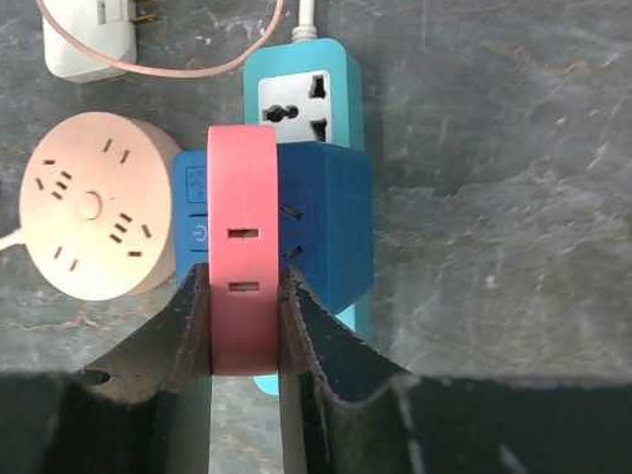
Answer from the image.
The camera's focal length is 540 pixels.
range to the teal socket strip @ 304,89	9.3 inches
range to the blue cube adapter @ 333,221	7.0 inches
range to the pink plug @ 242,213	4.9 inches
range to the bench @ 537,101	9.5 inches
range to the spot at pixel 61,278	11.0 inches
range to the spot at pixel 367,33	10.2 inches
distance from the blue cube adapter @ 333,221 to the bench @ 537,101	4.8 inches
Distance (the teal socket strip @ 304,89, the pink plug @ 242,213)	5.1 inches
